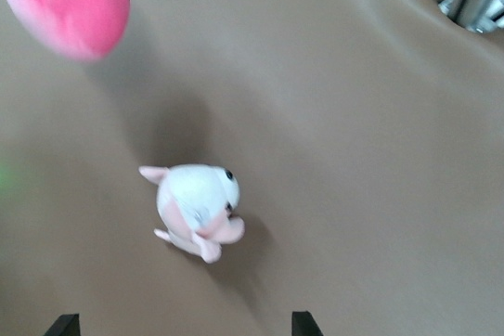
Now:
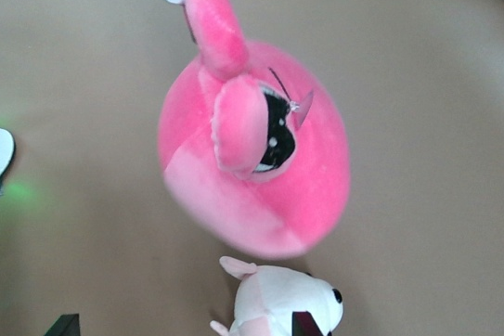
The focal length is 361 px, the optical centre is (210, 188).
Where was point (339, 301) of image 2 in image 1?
[231, 179]
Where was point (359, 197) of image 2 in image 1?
[257, 106]
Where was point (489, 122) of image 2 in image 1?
[349, 21]
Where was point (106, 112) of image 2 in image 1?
[40, 85]
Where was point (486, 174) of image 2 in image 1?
[350, 64]
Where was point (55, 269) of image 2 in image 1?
[26, 227]
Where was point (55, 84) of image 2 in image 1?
out of view
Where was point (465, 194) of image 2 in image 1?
[336, 84]
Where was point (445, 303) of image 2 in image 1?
[329, 172]
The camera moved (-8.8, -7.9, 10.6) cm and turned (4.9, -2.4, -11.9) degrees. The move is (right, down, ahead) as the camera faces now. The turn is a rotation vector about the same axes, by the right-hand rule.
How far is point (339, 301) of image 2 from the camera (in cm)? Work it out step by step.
In image 1: (231, 179)
Lens distortion: small
With the camera's turn undone = (231, 179) rotated by (-4.9, 2.4, 11.9) degrees = (244, 216)
Shift in x = 244 - 339 = -95 px
Pixels from centre = 244 - 210 = 34 px
Depth = (focal length * move right - pixels from centre * move ahead) / shift = (361 * (-8.8) - 34 * 10.6) / (-95) = (-3176.8 - 360.4) / (-95) = -3537.2 / (-95) = 37.2 cm
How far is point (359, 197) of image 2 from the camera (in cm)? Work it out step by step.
In image 1: (257, 106)
Lens distortion: small
With the camera's turn undone = (257, 106) rotated by (-4.9, 2.4, 11.9) degrees = (284, 150)
Shift in x = 284 - 359 = -75 px
Pixels from centre = 284 - 210 = 74 px
Depth = (focal length * move right - pixels from centre * move ahead) / shift = (361 * (-8.8) - 74 * 10.6) / (-75) = (-3176.8 - 784.4) / (-75) = -3961.2 / (-75) = 52.8 cm
